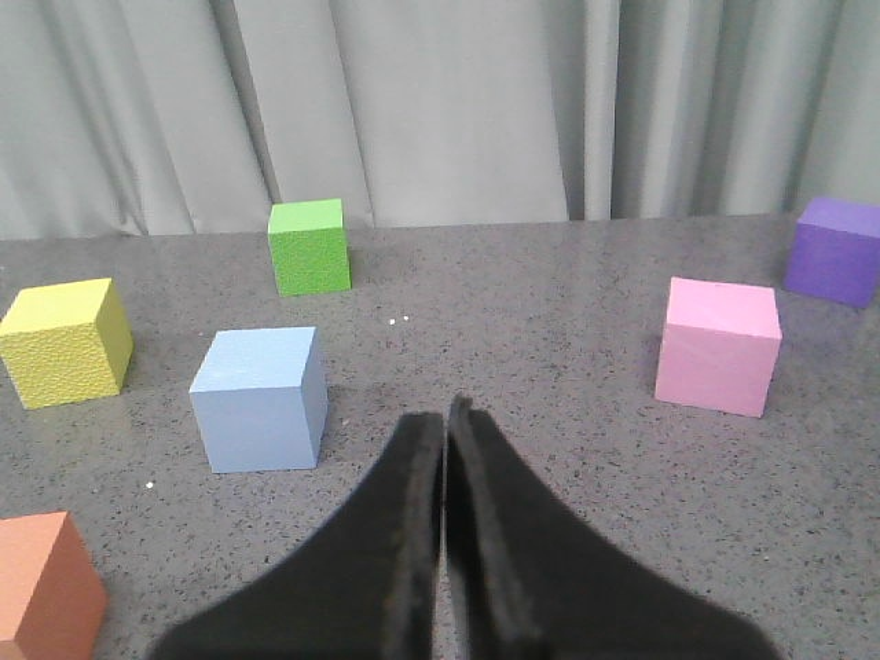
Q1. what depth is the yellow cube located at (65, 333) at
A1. 43.5 centimetres

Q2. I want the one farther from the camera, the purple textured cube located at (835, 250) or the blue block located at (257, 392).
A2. the purple textured cube

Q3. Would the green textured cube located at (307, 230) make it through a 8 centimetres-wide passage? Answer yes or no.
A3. yes

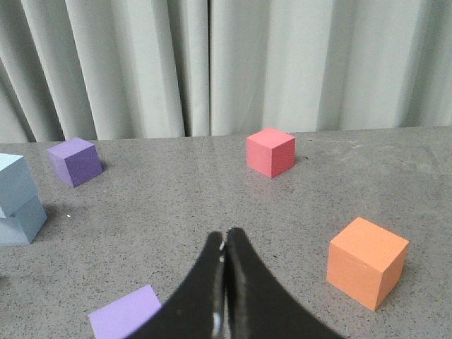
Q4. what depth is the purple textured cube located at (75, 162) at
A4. 60.7 centimetres

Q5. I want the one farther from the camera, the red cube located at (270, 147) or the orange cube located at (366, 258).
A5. the red cube

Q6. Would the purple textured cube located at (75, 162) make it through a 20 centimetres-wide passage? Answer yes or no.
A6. yes

